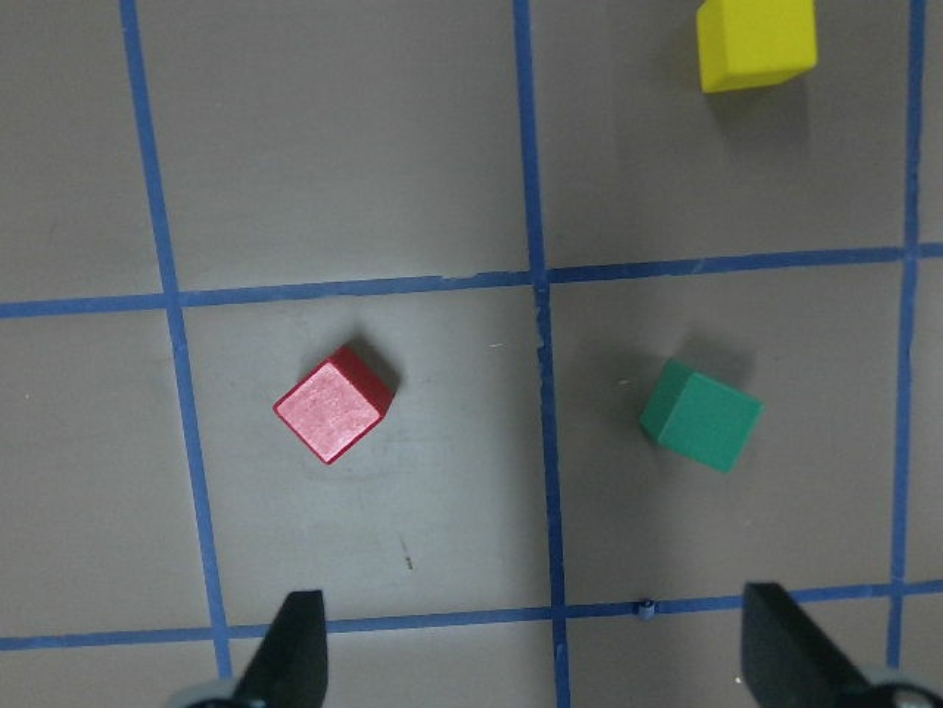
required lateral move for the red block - Left.
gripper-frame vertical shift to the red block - Up by 0.5 centimeters.
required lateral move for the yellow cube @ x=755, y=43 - Right.
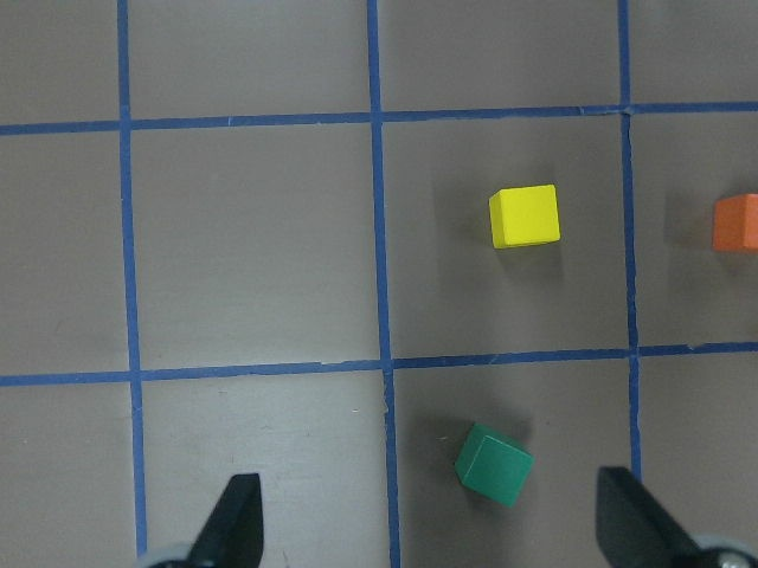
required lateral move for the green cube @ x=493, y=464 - Right.
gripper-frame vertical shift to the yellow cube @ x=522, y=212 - Up by 8.5 centimeters.
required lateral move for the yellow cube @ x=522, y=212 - Right.
